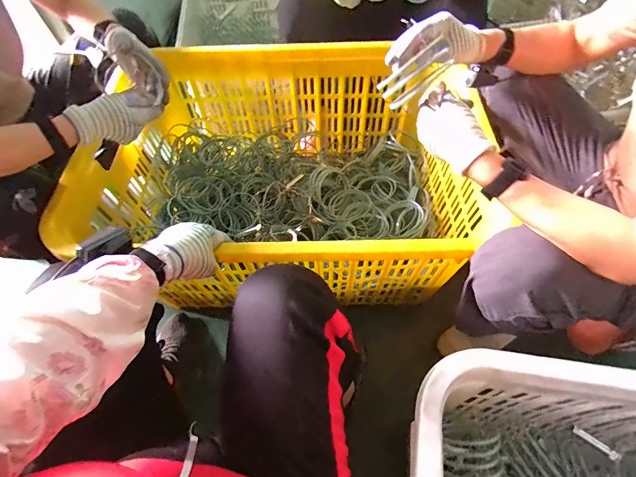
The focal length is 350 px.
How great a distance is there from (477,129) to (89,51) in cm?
89.2

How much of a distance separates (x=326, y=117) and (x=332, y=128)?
3.8 cm

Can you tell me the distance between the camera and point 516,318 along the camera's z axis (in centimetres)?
48.9

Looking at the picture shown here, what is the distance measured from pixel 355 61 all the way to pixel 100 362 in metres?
0.831

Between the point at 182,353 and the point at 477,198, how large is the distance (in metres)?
0.719

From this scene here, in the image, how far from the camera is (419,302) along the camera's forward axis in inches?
33.49

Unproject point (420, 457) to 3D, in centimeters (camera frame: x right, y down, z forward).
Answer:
(12.0, 25.6, 40.4)

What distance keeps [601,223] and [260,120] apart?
827 mm

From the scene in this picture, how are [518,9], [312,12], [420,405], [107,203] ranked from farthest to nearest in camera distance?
[518,9], [312,12], [107,203], [420,405]

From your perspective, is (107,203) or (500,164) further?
(107,203)

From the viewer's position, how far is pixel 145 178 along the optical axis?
903 mm

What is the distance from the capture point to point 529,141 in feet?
2.336

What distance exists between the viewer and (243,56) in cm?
89.0

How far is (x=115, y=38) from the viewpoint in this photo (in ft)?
2.346

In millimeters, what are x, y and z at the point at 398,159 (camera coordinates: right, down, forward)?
(227, -224, 980)

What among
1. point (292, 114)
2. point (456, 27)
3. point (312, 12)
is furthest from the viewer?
point (292, 114)

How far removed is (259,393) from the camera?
0.416m

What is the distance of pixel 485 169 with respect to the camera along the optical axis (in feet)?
1.524

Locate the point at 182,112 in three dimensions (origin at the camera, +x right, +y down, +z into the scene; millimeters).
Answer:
(-390, -360, 990)

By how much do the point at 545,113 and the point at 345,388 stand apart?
65.7cm

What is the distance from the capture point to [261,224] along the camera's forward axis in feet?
2.919

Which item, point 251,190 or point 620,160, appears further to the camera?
point 251,190

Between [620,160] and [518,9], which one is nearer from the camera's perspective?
[620,160]
